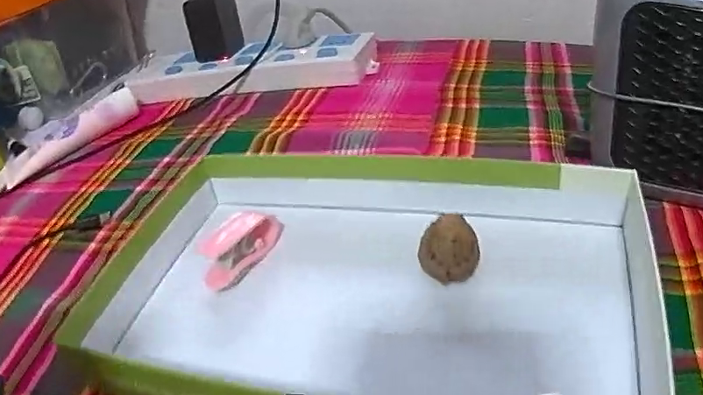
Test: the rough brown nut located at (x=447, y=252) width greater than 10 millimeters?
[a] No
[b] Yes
b
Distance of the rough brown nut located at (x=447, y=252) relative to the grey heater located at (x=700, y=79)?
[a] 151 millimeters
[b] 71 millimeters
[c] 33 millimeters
a
